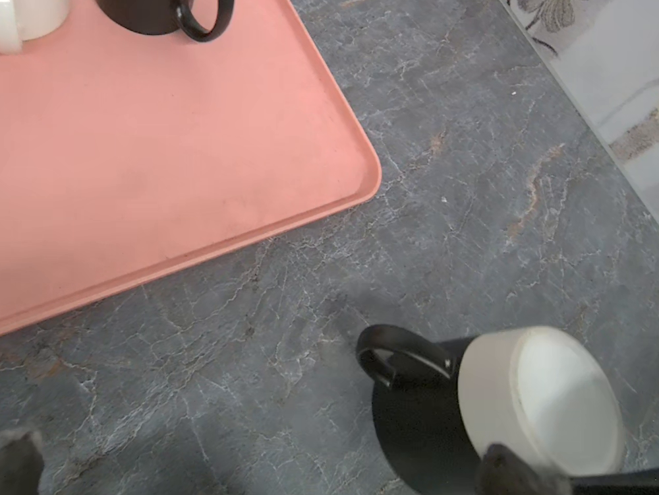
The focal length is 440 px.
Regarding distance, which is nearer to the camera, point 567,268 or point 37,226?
point 37,226

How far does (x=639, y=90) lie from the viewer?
1.989ft

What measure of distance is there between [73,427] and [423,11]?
20.11 inches

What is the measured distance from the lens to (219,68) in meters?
0.341

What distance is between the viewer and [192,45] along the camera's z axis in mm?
335

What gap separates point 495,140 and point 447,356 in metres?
0.284

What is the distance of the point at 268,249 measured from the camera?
307 millimetres

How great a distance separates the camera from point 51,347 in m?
0.222

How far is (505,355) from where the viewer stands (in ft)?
0.787

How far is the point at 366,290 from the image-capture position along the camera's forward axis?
0.333 metres

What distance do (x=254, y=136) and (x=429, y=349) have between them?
187 mm

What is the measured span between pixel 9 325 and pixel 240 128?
0.654 feet

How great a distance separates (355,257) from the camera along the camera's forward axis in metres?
0.340

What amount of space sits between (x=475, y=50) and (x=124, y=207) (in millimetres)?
439

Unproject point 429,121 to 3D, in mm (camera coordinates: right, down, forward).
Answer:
(93, -116, 442)

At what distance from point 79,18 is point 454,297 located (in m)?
0.352

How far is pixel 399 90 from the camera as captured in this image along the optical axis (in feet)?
1.439

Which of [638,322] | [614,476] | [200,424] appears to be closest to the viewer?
[614,476]

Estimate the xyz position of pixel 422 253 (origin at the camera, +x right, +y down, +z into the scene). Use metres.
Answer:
(0.071, 0.002, 0.373)

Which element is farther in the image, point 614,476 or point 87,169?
point 87,169

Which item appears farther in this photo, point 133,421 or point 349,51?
point 349,51

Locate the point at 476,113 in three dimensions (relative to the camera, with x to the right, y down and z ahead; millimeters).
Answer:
(148, -132, 480)

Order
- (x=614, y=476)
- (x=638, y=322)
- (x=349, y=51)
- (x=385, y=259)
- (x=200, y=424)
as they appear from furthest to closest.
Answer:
1. (x=638, y=322)
2. (x=349, y=51)
3. (x=385, y=259)
4. (x=200, y=424)
5. (x=614, y=476)
